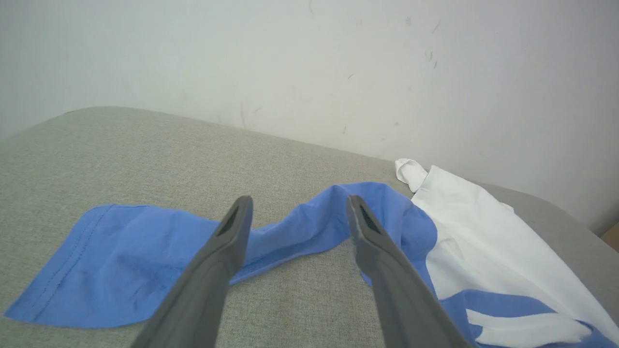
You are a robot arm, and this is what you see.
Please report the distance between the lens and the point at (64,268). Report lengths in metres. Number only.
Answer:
0.170
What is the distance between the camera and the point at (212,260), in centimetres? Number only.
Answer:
7.1
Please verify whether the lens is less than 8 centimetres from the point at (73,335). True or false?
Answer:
false
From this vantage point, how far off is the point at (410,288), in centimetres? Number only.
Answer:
6.2
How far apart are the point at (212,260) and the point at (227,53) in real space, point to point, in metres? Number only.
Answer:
0.559
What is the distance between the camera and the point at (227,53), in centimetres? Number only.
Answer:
52.9
